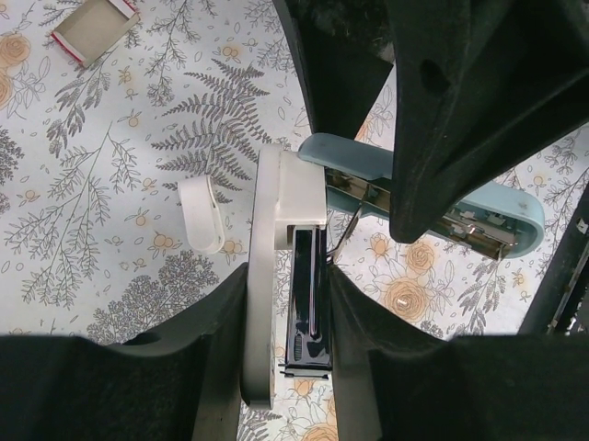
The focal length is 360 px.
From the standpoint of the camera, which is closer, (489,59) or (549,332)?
(489,59)

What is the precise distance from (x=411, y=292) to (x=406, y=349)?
0.894 ft

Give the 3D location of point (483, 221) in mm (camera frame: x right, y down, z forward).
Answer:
(72, -1, 138)

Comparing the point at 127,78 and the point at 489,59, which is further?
the point at 127,78

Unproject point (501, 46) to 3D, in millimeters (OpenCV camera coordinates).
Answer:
(51, -45, 89)

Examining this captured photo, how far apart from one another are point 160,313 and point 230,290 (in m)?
0.226

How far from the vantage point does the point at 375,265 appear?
1.059 feet

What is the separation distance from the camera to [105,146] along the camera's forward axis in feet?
1.027

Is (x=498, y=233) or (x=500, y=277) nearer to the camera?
(x=498, y=233)

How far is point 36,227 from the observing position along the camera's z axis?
304 millimetres

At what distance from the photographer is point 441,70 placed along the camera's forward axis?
0.253 ft

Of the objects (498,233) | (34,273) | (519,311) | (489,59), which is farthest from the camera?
(519,311)

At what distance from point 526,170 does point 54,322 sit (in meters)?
0.448

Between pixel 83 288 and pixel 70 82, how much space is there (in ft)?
0.601

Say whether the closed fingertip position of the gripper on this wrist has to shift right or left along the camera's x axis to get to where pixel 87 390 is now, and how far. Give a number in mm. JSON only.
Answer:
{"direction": "left", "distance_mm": 18}

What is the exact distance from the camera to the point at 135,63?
0.320 meters

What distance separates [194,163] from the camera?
31.7 centimetres

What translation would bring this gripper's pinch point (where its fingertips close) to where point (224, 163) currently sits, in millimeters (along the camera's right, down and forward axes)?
(-61, -73, 170)

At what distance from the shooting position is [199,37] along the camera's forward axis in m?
0.325

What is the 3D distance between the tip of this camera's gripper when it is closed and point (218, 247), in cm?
17.0

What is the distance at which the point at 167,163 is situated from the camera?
31.6cm

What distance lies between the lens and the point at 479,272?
1.079 feet

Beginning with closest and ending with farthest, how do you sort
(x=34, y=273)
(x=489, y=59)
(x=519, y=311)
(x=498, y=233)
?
(x=489, y=59)
(x=498, y=233)
(x=34, y=273)
(x=519, y=311)

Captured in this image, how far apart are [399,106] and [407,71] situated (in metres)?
0.012

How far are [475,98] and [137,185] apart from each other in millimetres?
287

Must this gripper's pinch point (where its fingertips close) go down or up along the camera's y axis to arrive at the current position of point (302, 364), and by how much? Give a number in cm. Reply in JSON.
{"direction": "down", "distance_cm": 2.3}

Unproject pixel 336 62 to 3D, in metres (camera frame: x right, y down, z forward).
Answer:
(0.016, -0.067, 0.147)
